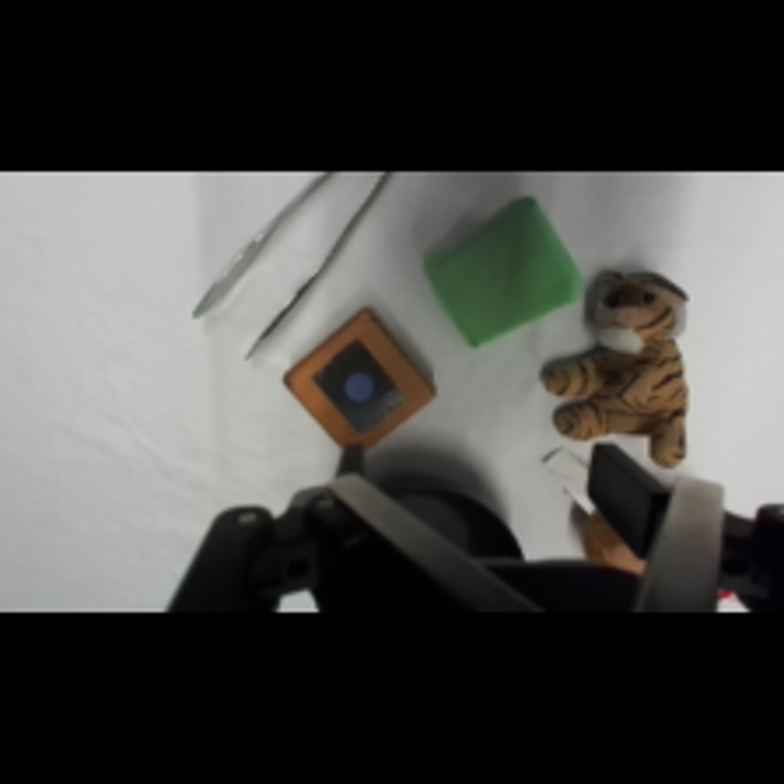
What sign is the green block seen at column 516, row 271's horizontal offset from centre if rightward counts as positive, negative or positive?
Positive.
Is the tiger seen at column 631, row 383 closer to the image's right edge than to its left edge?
Yes.
